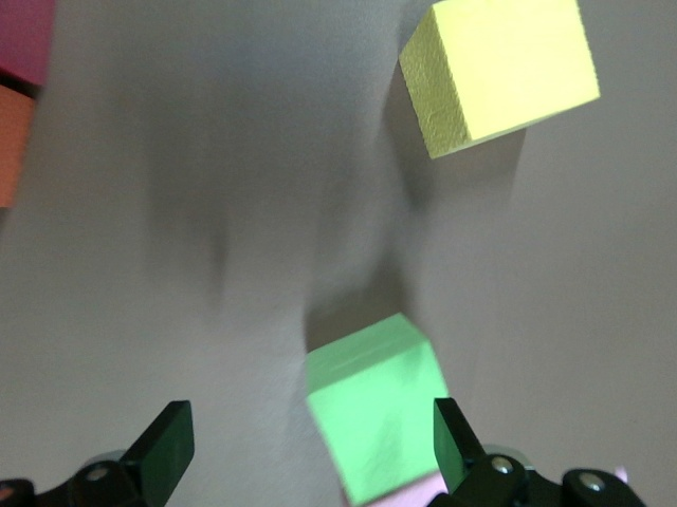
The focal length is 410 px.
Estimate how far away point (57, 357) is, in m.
0.226
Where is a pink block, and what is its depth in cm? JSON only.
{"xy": [26, 20], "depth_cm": 19.5}
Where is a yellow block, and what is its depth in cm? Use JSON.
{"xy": [492, 68], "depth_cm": 17.5}
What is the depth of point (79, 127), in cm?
21.6
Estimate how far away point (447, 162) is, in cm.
23.6
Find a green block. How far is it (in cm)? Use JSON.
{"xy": [374, 380], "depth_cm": 18.4}
